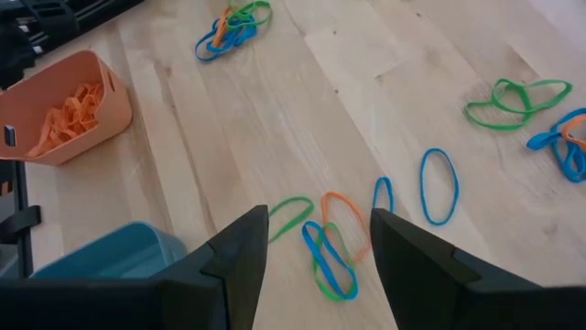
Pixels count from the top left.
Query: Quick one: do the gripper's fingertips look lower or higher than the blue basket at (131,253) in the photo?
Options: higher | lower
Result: higher
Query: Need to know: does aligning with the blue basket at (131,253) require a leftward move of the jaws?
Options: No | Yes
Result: Yes
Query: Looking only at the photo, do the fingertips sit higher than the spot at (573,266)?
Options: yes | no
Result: yes
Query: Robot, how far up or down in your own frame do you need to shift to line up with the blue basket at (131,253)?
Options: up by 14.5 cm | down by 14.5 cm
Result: down by 14.5 cm
